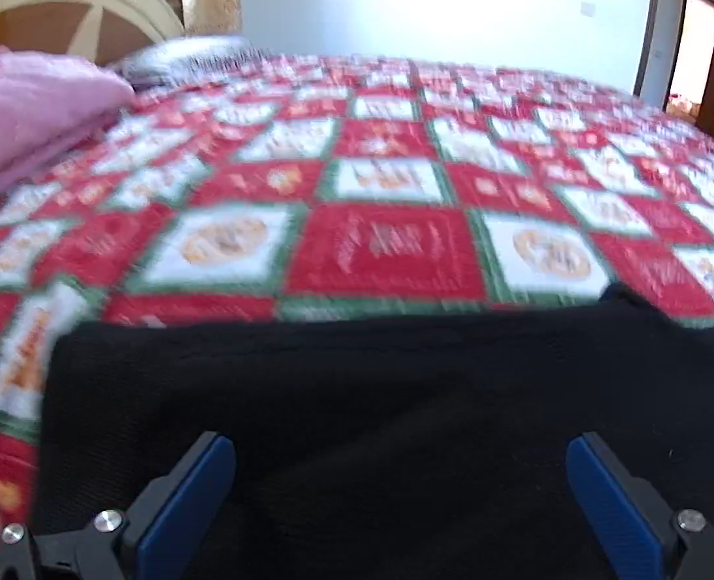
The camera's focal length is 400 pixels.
170 millimeters — is the surface at (301,153) closer than that to the camera?
no
Looking at this photo, would you say the surface at (651,70) is nearer to the camera than the bed at (391,242)?
no
